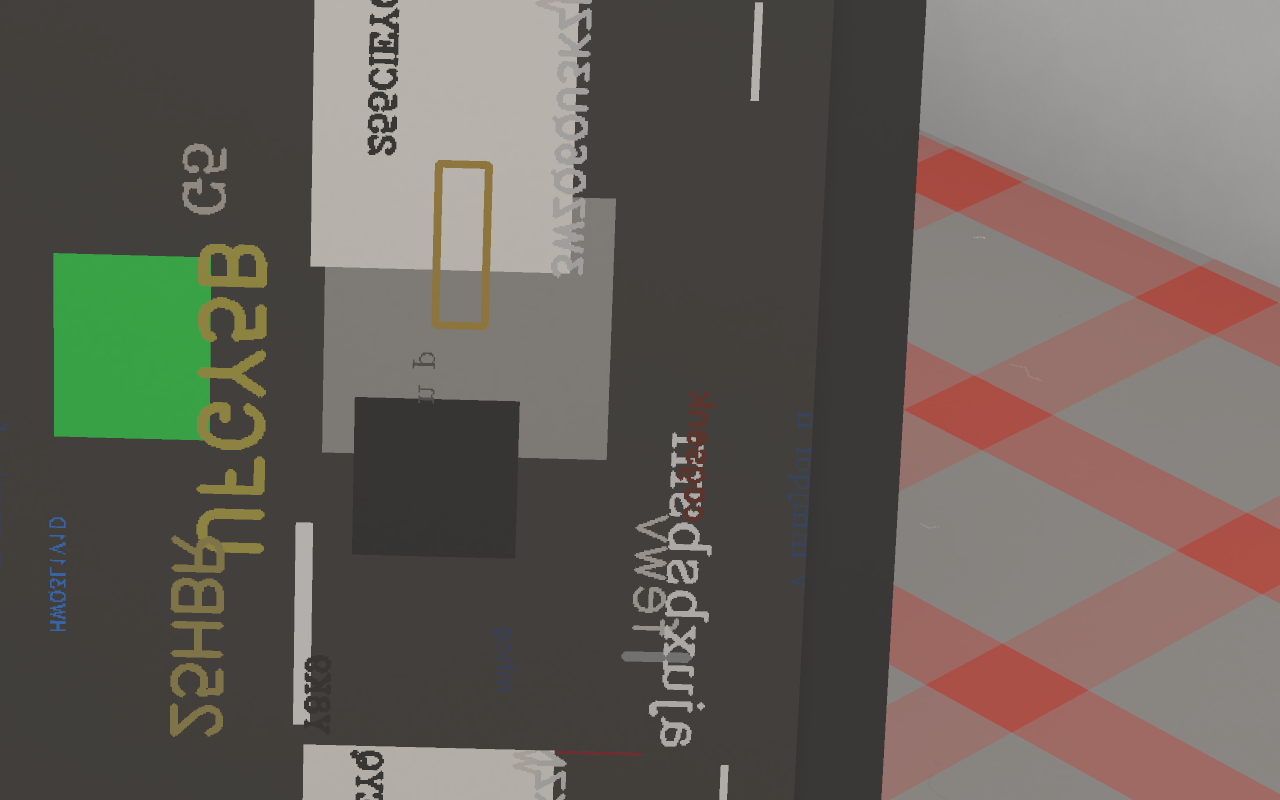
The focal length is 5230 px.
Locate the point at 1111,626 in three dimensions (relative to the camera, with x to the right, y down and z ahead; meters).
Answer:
(0.063, 0.030, 0.700)

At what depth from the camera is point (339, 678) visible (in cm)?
53.0

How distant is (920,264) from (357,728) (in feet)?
0.89

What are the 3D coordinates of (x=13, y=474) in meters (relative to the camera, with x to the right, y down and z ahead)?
(-0.063, 0.007, 0.521)

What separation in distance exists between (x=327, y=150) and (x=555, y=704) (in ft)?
0.21

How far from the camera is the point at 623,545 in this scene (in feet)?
1.72

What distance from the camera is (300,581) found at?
20.70 inches

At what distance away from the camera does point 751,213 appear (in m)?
0.51

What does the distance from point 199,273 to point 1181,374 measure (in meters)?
0.28

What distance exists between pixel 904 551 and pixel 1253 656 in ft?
0.17

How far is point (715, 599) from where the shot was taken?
20.76 inches

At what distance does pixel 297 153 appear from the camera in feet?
1.67

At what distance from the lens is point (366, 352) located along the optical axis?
1.698 ft

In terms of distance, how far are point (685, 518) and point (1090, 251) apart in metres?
0.28

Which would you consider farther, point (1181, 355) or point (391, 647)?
point (1181, 355)

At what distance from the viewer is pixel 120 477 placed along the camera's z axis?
0.52m

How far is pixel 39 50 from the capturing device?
506 millimetres

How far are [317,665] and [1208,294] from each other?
282mm

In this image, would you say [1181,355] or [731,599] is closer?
[731,599]

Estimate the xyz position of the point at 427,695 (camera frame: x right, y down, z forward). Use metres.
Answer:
(-0.022, 0.030, 0.530)
